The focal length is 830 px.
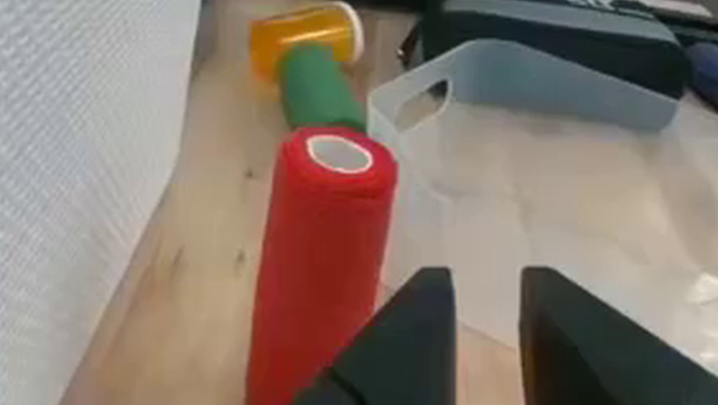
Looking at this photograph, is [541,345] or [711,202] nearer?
[541,345]

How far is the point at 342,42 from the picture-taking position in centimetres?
55.2

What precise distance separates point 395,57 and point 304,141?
14.90 inches

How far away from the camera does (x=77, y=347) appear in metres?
0.306

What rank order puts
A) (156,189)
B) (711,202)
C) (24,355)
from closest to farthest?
1. (24,355)
2. (156,189)
3. (711,202)

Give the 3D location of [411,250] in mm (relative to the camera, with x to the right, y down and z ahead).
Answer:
(27, 24, 414)

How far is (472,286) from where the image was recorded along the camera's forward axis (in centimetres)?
39.3

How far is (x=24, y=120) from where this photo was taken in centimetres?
19.5

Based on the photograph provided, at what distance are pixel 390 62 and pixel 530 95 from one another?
4.59 inches

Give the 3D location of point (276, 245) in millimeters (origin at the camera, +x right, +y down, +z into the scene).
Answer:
(-26, 14, 272)

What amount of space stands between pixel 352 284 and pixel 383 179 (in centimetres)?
3.7

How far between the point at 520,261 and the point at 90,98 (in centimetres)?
24.2

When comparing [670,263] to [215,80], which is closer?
[670,263]

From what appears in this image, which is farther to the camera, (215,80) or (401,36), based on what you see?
(401,36)

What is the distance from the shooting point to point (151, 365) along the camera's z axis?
323 millimetres

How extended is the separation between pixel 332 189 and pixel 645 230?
0.892 feet

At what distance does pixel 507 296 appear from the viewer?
0.390 metres

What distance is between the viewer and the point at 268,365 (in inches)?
11.48

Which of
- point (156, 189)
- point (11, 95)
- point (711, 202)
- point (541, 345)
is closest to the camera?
point (541, 345)

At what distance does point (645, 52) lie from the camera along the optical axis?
0.556m

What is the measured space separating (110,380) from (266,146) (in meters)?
0.200

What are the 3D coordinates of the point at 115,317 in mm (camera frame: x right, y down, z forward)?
(-98, 46, 344)

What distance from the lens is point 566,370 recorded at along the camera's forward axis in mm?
82
